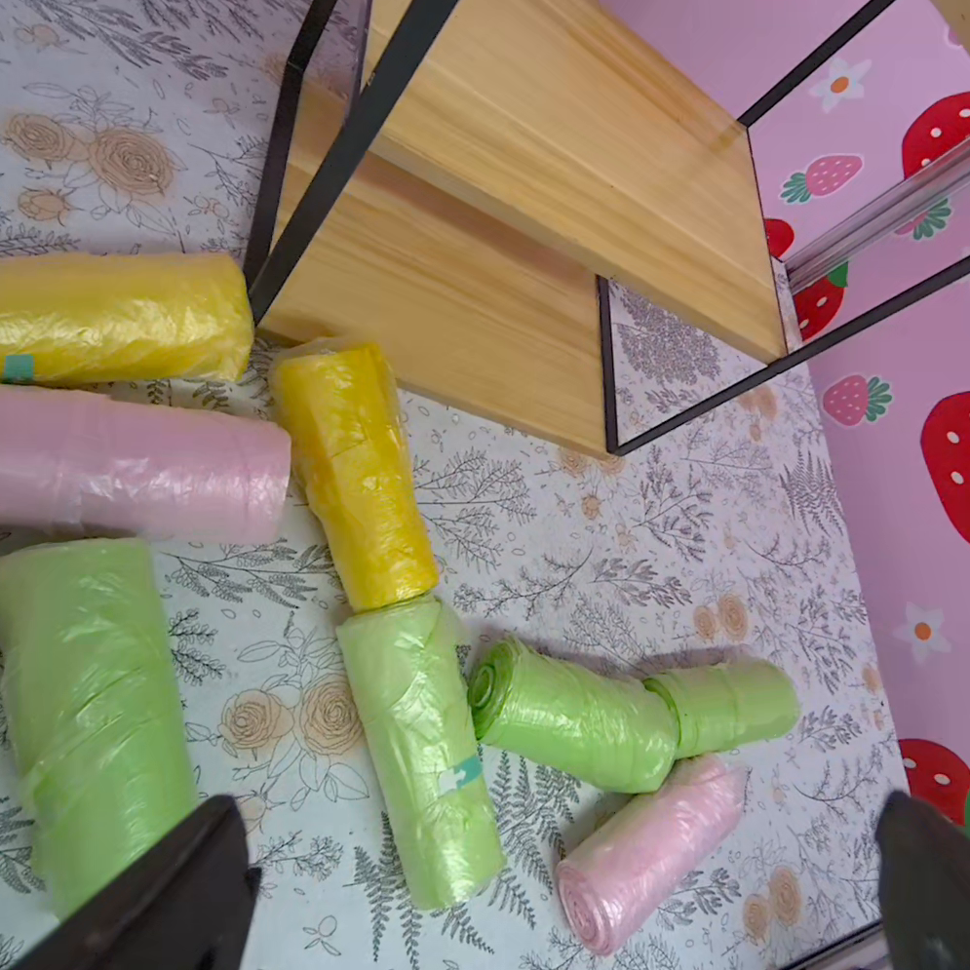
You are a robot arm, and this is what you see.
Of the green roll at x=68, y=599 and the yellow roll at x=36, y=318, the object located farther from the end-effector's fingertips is the yellow roll.
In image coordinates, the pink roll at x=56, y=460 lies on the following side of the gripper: left.
